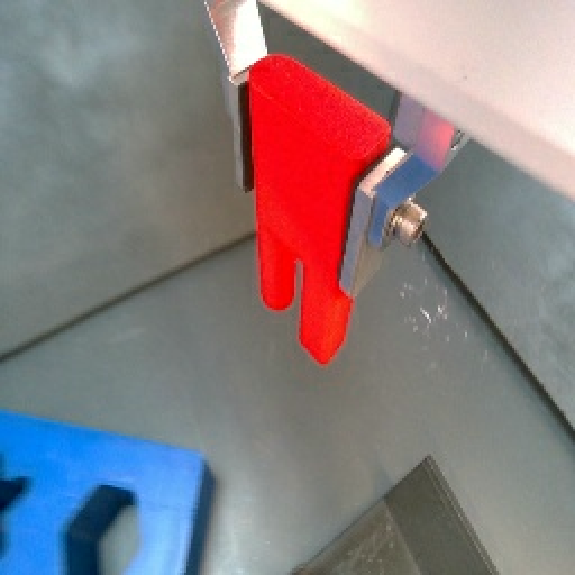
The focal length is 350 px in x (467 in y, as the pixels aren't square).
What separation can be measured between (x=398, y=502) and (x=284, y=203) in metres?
0.178

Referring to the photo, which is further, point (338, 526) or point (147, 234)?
point (147, 234)

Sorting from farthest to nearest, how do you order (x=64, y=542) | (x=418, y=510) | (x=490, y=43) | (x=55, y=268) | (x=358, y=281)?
(x=55, y=268)
(x=418, y=510)
(x=64, y=542)
(x=358, y=281)
(x=490, y=43)

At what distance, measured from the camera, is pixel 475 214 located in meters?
0.315

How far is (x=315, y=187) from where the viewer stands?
127 millimetres

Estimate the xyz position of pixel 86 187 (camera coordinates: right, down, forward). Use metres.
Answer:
(-0.158, -0.062, 0.283)

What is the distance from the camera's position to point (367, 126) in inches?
4.32

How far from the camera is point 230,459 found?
0.841 feet

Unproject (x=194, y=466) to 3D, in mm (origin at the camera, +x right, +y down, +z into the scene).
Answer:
(-51, 78, 206)

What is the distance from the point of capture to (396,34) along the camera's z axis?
0.075 m

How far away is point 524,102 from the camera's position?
61 mm

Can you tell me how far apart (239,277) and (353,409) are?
0.134m

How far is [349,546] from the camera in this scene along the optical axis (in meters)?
0.228

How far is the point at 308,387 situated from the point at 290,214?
0.160 meters

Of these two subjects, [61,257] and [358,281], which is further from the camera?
[61,257]

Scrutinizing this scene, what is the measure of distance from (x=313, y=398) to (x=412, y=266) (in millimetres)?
141

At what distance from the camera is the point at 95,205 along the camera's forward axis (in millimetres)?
287

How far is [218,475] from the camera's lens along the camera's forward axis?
252 millimetres

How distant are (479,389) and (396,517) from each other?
0.111 metres

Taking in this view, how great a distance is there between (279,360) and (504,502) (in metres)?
0.179

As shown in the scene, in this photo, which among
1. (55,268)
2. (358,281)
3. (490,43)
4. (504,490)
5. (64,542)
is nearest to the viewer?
(490,43)

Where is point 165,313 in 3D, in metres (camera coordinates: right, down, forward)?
(-0.101, 0.015, 0.308)

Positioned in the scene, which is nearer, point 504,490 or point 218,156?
point 504,490
